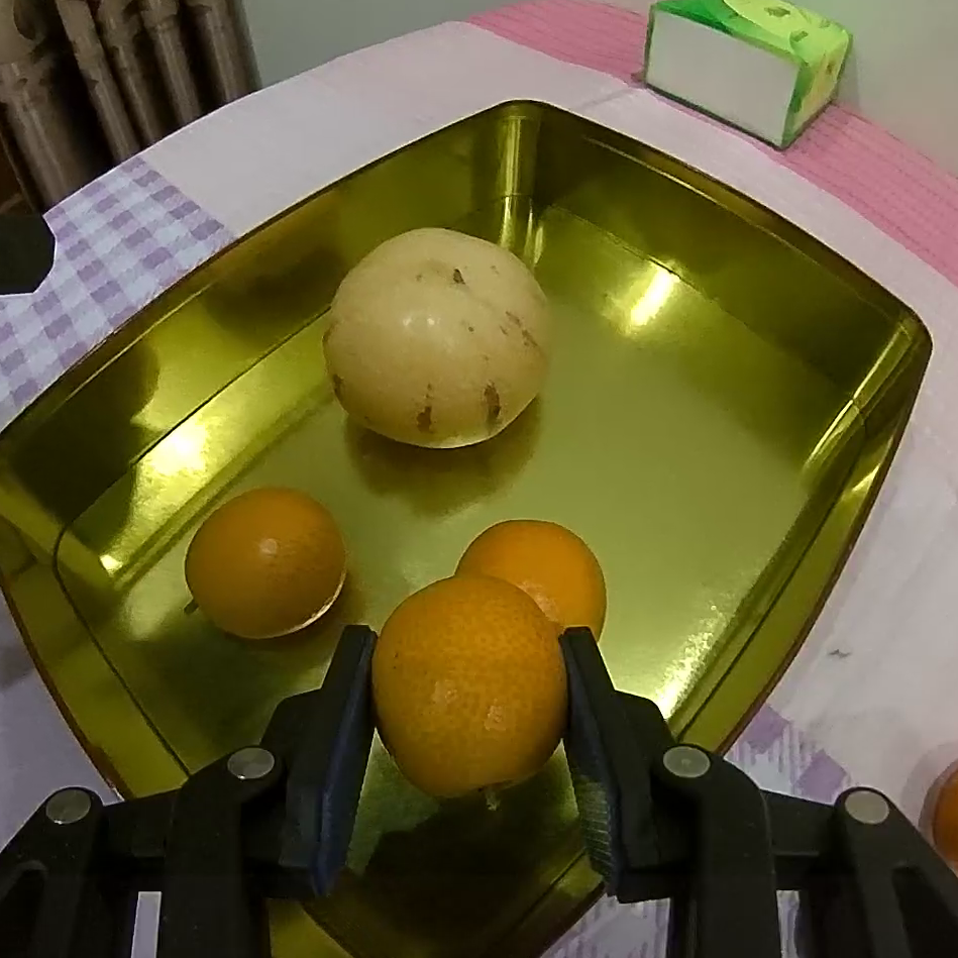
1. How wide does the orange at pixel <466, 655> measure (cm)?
3.2 centimetres
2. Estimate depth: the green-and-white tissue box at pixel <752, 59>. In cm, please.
28.3 centimetres
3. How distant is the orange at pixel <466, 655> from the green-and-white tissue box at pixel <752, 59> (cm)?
38.2 centimetres
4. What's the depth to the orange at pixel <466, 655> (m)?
0.097 metres
